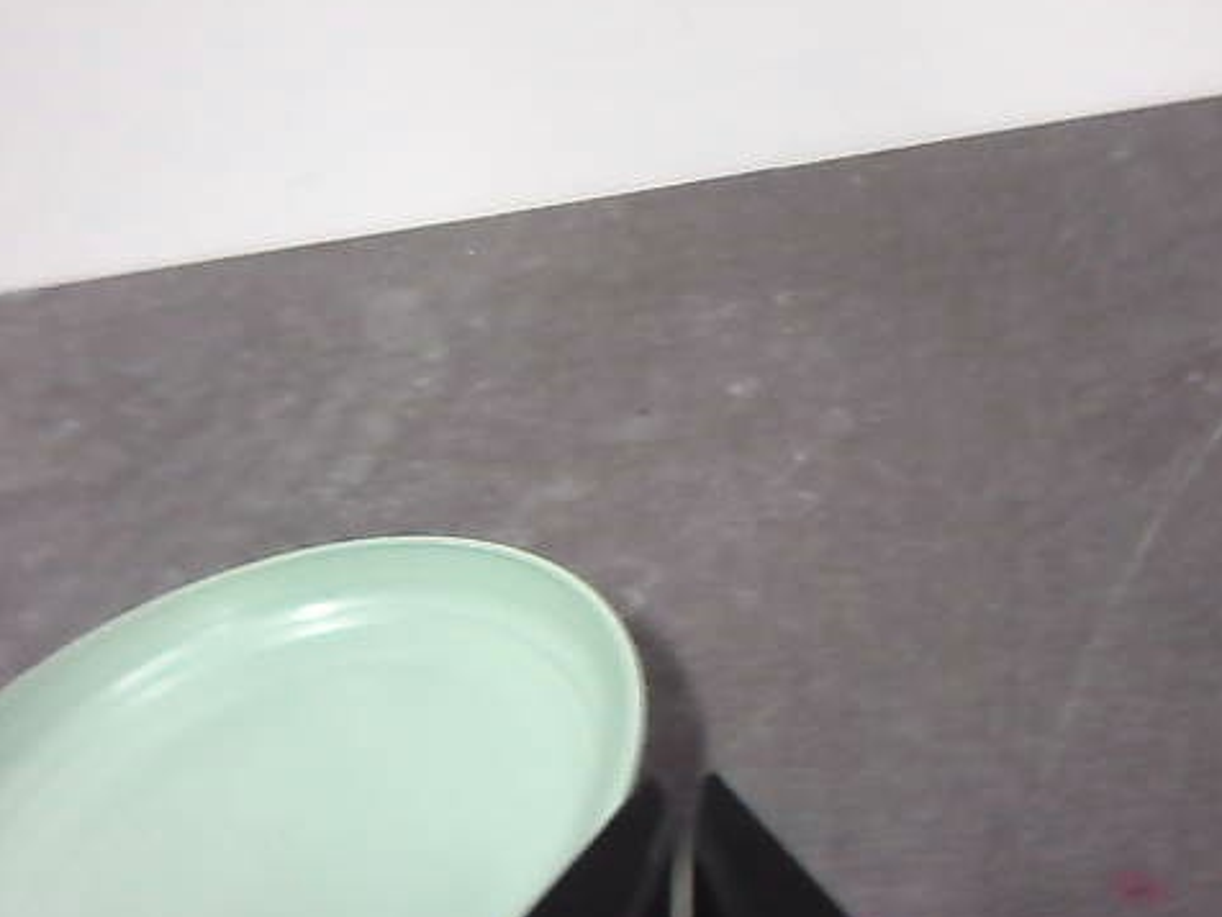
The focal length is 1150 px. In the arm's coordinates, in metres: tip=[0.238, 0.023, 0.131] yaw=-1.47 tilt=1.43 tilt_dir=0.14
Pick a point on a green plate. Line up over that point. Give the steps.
Green plate: at (183, 874)
Spot straight below the gripper: below the picture
Error right in the picture ~ -0.153 m
Error up in the picture ~ 0.123 m
Picture right, in the arm's axes = (cos(yaw), sin(yaw)) = (cos(-1.47), sin(-1.47)) = (0.101, -0.995)
Picture up, in the arm's axes = (-sin(yaw), cos(yaw)) = (0.995, 0.101)
Move = error right * picture right + error up * picture up = -0.153 * (0.101, -0.995) + 0.123 * (0.995, 0.101) = (0.107, 0.165) m
New position = tip + move = (0.238, 0.023) + (0.107, 0.165) = (0.345, 0.188) m
Distance to move = sqrt(0.107**2 + 0.165**2) = 0.197 m
Lined up before the move (within 0.02 m)? 0.197 >= 0.02, so no
